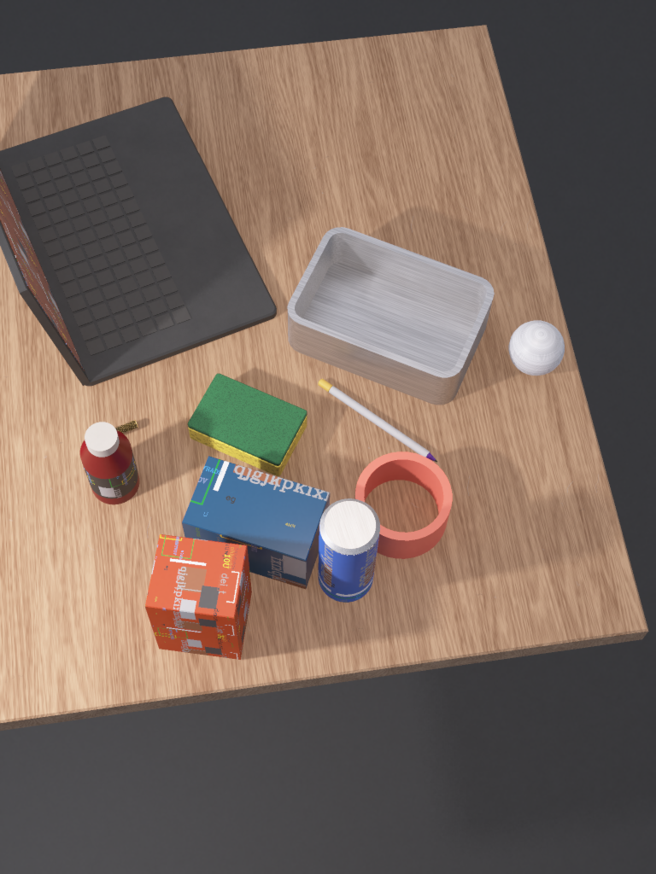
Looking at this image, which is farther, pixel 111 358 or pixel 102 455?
pixel 111 358

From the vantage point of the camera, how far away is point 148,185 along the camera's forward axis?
1.447 m

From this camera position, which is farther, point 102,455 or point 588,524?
point 588,524

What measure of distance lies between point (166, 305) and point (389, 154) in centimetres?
32.0

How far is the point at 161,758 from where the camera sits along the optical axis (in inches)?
81.24

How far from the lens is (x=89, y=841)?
6.581ft

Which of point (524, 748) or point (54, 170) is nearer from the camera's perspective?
point (54, 170)

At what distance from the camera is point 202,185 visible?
144.8 centimetres

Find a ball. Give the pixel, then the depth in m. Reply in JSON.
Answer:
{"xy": [536, 347], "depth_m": 1.317}

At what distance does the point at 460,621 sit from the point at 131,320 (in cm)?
46.3

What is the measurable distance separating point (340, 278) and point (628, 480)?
104.9cm

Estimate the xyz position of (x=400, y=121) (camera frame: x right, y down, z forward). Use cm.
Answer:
(8.3, -36.3, 150.8)

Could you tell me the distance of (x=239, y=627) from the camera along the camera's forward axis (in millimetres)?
1171

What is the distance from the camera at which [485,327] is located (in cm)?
138.0

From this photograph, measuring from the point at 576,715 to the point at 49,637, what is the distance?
1127 mm

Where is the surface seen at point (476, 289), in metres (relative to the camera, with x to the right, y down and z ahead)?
(0.153, -0.152, 1.356)

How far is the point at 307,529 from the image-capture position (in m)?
1.199

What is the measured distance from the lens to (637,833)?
2025 millimetres
